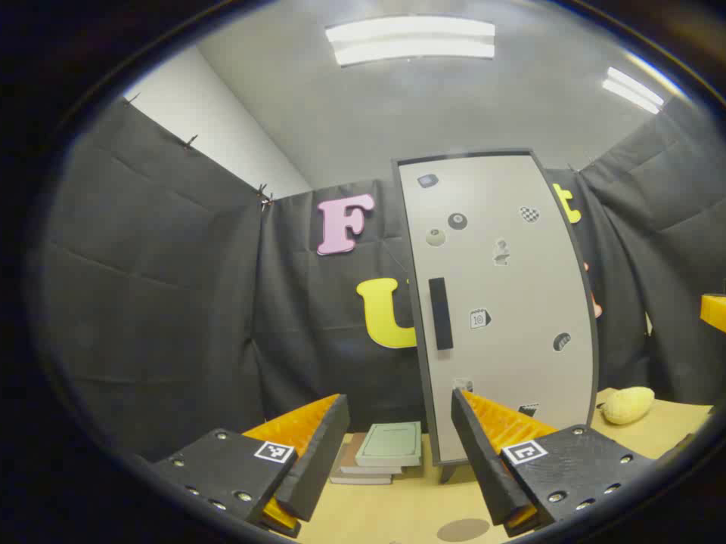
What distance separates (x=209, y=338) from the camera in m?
0.821

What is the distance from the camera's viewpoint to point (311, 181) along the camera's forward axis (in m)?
3.153

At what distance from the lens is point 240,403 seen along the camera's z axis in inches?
31.69

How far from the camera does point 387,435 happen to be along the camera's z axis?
0.635 m

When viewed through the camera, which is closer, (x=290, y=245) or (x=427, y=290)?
(x=427, y=290)

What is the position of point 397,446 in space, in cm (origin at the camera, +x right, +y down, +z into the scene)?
(7.6, 59.9, 54.6)

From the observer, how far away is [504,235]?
0.474 meters

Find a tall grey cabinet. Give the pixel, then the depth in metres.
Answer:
(500,302), 0.435 metres

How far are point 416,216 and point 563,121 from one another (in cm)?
262.1

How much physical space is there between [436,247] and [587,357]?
1.515ft

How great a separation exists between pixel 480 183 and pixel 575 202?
0.923 m

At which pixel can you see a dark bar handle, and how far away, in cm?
(440, 313), 45.8 cm

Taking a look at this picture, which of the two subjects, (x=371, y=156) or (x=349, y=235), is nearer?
(x=349, y=235)

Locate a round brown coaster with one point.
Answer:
[463, 530]

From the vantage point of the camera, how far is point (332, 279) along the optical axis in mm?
1112

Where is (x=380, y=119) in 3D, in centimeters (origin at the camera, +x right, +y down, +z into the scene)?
(11.1, -181.5, 205.0)

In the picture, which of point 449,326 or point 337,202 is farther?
point 337,202

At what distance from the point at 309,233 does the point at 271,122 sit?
77.26 inches

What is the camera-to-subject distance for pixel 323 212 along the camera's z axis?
1.314 meters

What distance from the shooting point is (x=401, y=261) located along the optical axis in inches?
42.45
